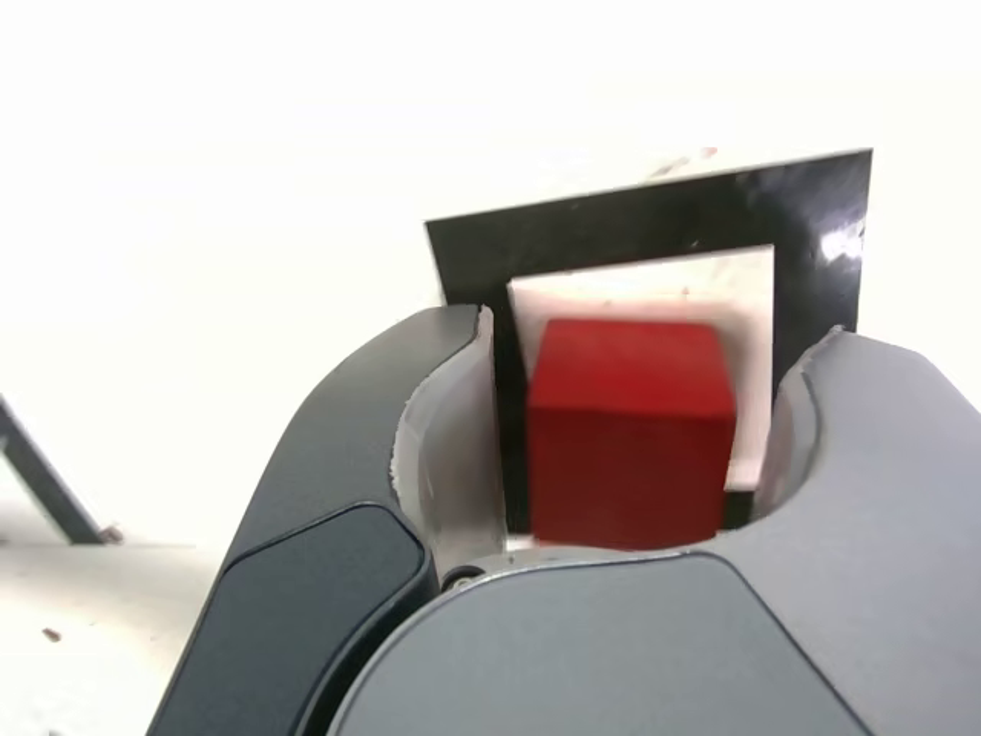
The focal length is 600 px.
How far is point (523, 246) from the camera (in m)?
0.14
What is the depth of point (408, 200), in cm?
14.4
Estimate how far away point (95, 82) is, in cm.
14.4
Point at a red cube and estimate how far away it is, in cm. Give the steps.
Location: (632, 405)
Opposite edges: (528, 431), (732, 439)
Size in the image = sqrt((732 - 528)^2 + (439 - 431)^2) = 204 px
Physical size ≈ 3.9 cm
Depth = focal length * physical size / size in the image = 600 * 3.9 / 204 = 11.5 cm
